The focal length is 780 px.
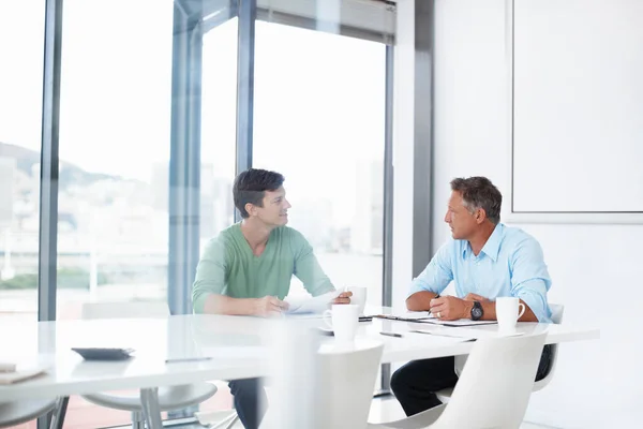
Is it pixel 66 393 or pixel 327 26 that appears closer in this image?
pixel 66 393

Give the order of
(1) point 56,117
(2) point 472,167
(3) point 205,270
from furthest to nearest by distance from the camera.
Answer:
(2) point 472,167 > (1) point 56,117 > (3) point 205,270

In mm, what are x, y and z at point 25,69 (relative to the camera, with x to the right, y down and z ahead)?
(-1166, -571, 3088)

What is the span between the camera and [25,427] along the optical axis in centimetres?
245

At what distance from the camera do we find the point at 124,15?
3.31 metres

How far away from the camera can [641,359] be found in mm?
3348

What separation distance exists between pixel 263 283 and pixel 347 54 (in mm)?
1813

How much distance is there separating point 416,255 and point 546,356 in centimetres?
181

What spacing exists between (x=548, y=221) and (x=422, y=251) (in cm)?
82

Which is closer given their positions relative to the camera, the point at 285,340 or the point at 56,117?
the point at 285,340

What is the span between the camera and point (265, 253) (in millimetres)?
2855

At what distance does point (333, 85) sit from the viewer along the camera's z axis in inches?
163

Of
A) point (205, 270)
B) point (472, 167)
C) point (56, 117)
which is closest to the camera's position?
point (205, 270)

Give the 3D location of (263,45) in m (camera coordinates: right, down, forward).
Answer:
(-0.29, -0.83, 3.86)

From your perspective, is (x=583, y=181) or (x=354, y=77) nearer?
(x=583, y=181)

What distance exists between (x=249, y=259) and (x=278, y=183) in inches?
16.0

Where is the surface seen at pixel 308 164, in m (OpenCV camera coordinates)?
(-0.07, -0.26, 4.04)

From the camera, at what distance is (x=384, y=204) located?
4.48 metres

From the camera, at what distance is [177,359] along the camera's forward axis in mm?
1557

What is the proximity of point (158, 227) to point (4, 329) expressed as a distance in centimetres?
139

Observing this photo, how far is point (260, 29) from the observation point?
3.87 m

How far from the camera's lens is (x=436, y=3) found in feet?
14.4

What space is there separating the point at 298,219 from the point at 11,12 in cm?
163
